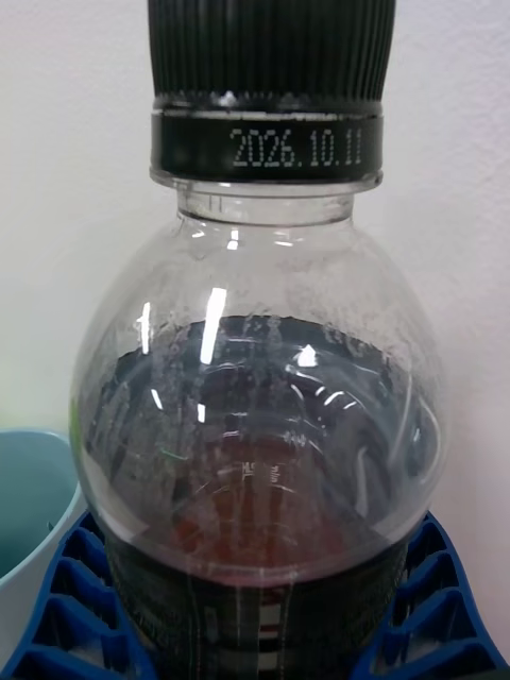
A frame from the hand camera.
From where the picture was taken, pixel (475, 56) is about 6.2 inches away.
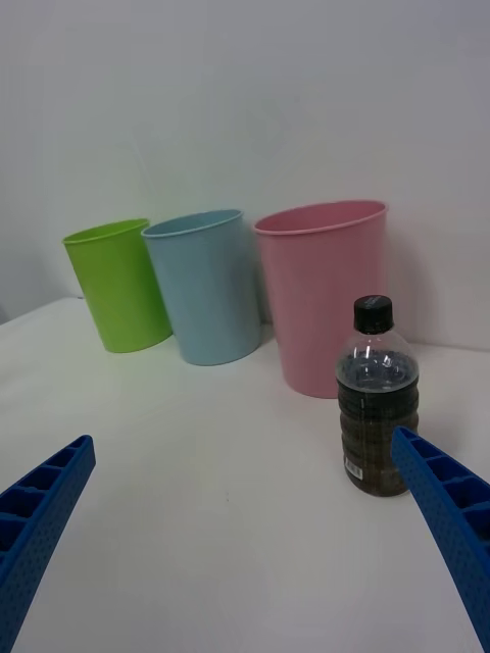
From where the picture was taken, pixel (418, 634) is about 10.6 inches away.
